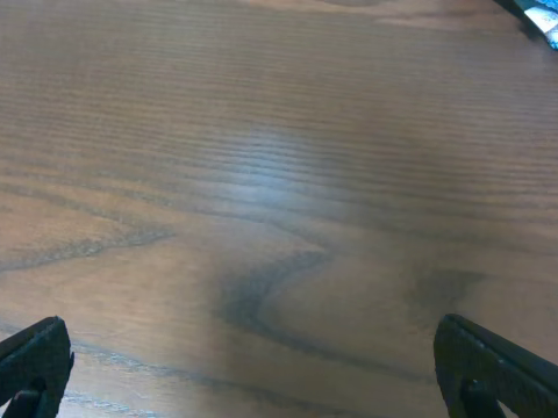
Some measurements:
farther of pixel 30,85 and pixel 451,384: Pixel 30,85
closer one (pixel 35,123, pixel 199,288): Pixel 199,288
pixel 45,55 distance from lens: 0.23 metres
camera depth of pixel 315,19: 0.27 metres
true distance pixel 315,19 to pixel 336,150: 0.11 metres
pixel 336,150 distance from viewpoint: 0.22 metres
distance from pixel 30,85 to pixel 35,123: 0.03 metres
